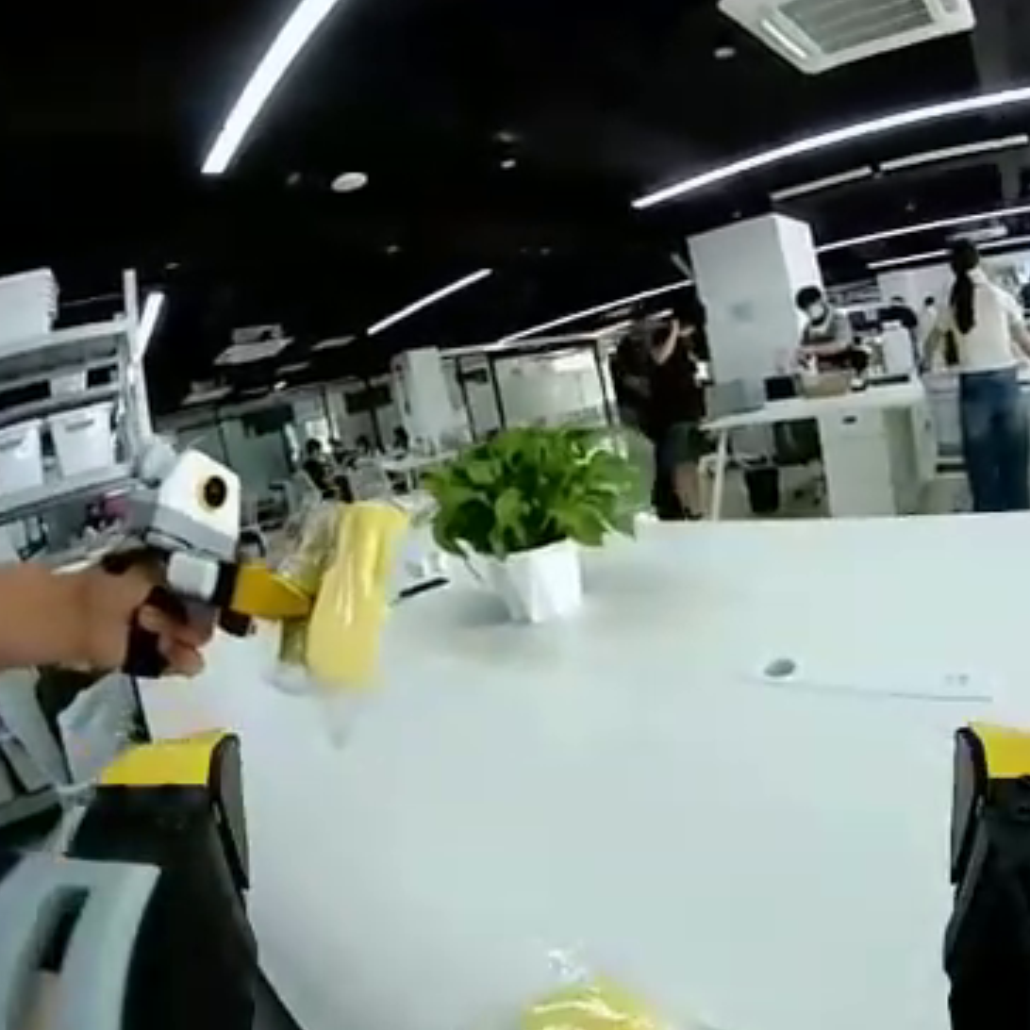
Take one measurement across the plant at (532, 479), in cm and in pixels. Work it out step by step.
True span ~ 18.0 cm
Opposite edges: (526, 429), (540, 545)
Span in the image = sqrt((540 - 526)**2 + (545 - 429)**2) = 117 px
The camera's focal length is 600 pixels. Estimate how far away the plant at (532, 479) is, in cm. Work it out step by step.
Distance = focal length * true span / span in the image = 600 * 18.0 / 117 = 92.3 cm
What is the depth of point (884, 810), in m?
0.38
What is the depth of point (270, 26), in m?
1.54
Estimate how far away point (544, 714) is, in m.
0.66
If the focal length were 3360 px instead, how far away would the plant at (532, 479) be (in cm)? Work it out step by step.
Distance = focal length * true span / span in the image = 3360 * 18.0 / 117 = 516.9 cm
